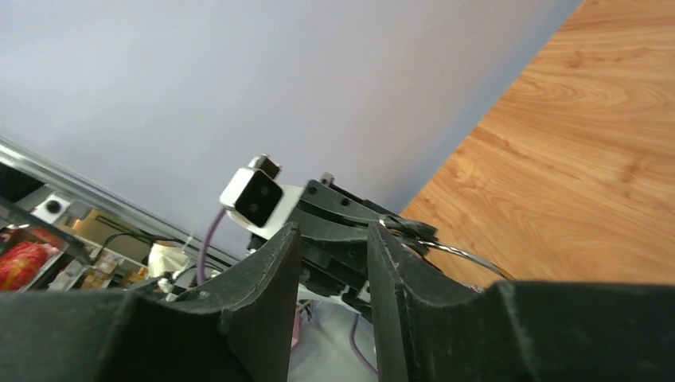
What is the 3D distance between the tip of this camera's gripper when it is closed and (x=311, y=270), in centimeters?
26.6

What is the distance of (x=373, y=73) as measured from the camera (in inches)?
26.72

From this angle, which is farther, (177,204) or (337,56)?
(177,204)

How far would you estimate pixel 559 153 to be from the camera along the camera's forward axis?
501mm

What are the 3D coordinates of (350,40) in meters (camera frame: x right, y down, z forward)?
(0.032, -0.282, 0.648)

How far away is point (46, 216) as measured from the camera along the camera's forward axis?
62.6cm

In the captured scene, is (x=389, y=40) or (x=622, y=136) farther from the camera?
(x=389, y=40)

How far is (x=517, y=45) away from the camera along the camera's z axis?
695 mm

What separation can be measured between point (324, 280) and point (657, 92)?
1.590 feet

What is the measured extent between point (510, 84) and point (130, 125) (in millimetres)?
774

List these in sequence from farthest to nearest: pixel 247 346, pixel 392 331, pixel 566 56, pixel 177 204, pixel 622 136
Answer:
pixel 177 204
pixel 566 56
pixel 622 136
pixel 392 331
pixel 247 346

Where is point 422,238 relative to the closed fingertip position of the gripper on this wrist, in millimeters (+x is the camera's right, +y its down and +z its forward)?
(63, 14, 72)

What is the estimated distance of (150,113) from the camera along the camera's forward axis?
0.641 m

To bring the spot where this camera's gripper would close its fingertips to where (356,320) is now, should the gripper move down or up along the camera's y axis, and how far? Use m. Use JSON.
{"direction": "down", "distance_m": 0.238}

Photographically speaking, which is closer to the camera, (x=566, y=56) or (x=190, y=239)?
(x=566, y=56)

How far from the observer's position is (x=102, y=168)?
26.29 inches

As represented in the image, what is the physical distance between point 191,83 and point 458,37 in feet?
1.718

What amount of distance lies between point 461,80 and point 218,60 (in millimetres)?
485

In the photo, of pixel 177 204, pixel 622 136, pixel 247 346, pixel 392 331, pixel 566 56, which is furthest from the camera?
pixel 177 204

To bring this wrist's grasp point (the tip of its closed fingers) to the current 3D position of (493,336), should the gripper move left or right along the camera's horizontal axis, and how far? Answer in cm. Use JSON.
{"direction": "right", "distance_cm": 2.4}

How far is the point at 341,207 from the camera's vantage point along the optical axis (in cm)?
27.4

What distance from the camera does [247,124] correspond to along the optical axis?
682mm

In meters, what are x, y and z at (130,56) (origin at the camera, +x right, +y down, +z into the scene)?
(-0.360, -0.233, 0.597)

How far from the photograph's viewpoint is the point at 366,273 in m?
0.280

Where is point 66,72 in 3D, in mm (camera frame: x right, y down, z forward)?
(-467, -204, 589)

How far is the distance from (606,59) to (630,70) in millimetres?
53

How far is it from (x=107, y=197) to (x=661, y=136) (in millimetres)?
888
